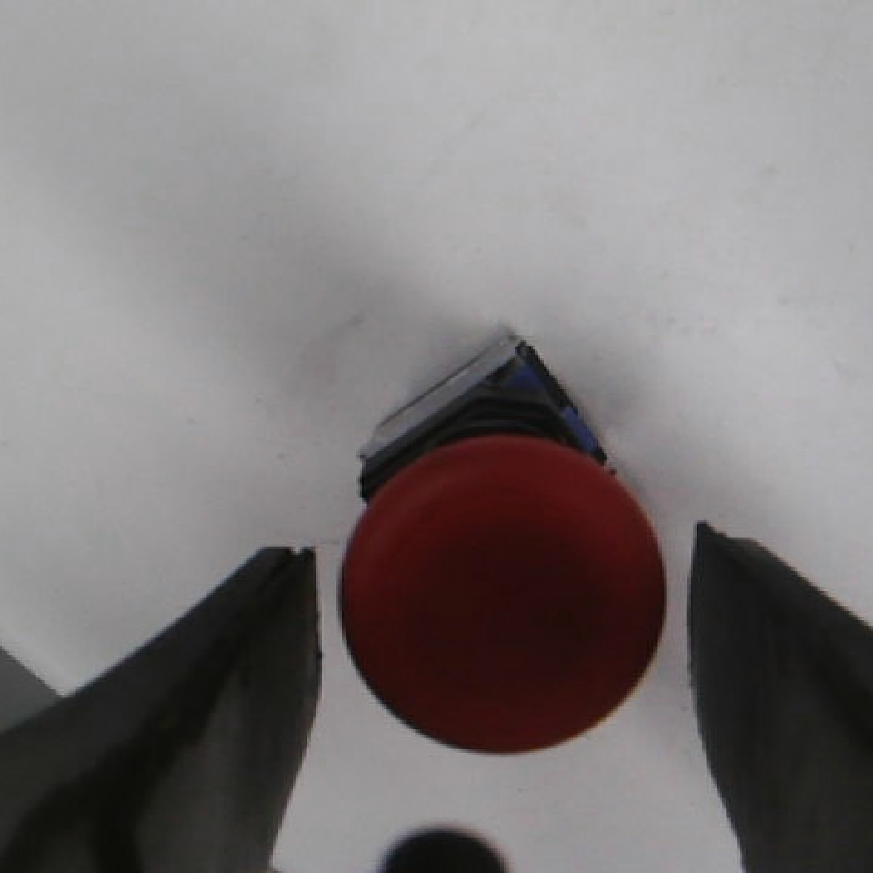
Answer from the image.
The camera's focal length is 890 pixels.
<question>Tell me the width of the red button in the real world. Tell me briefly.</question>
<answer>Around 37 mm across.</answer>
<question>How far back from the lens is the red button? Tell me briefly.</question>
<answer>Approximately 102 mm.</answer>
